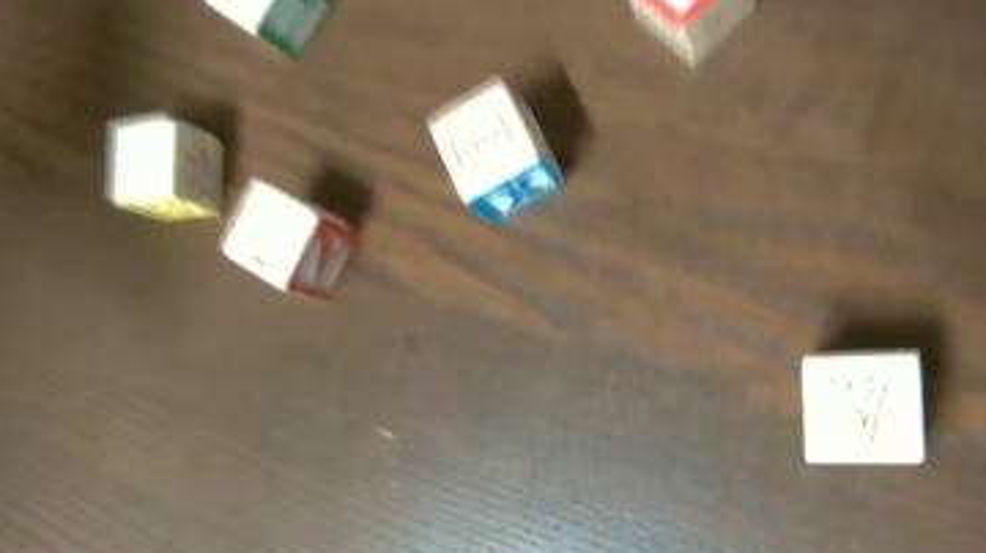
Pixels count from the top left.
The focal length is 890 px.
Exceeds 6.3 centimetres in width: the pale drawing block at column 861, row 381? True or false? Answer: False.
